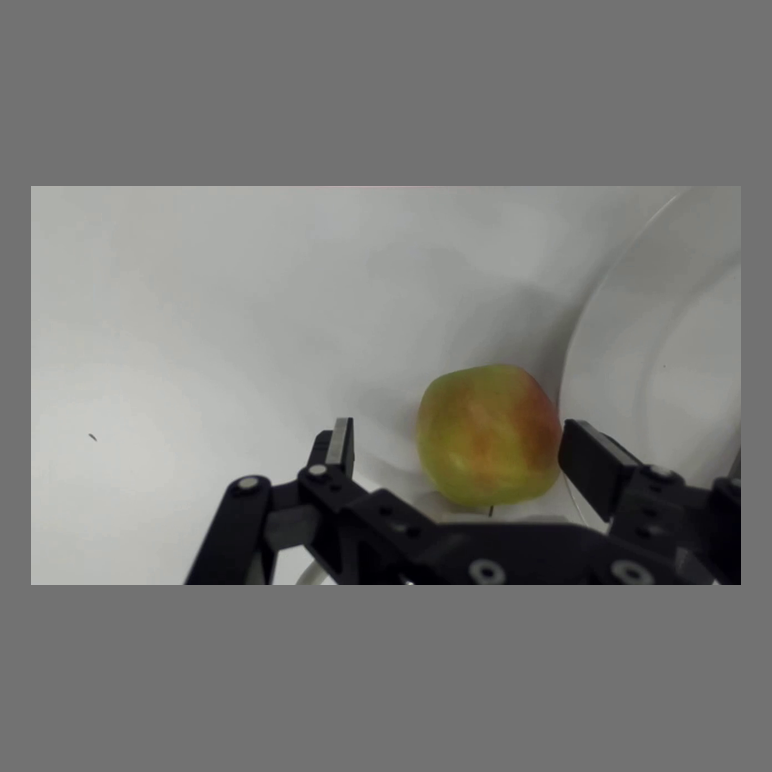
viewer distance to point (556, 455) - 163 mm
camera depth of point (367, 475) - 246 mm
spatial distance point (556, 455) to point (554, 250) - 107 mm
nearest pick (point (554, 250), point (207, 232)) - point (554, 250)
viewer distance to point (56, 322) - 273 mm
